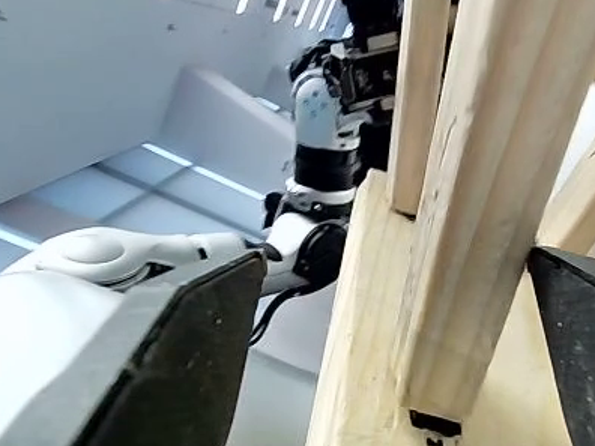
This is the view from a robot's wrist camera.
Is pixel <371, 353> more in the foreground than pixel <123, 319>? no
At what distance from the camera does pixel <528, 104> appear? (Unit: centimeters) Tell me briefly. Pixel <528, 104> sits about 7.3 cm away.
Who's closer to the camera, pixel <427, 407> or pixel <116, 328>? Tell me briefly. Pixel <116, 328> is closer.
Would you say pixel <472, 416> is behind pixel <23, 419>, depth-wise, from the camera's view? yes
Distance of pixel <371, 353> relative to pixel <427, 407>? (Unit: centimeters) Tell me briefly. approx 2.6 cm
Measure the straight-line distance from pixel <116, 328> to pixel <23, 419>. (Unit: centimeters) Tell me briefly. I get 1.5 cm.
